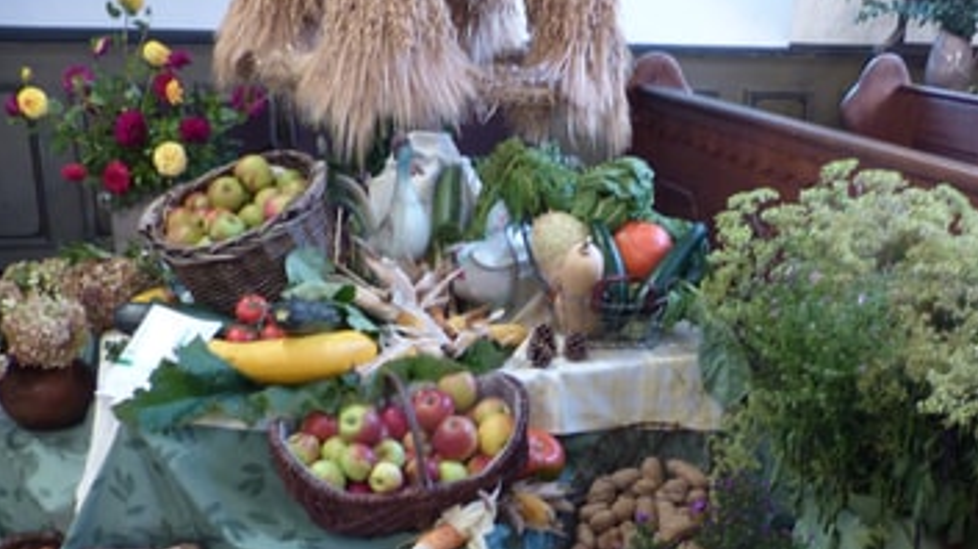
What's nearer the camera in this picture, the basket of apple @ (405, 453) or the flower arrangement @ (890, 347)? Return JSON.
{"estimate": "flower arrangement"}
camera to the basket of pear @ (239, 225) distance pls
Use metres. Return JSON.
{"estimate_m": 2.34}
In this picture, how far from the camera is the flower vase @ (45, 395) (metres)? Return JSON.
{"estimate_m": 2.31}
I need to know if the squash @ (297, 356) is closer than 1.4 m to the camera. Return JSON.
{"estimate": false}
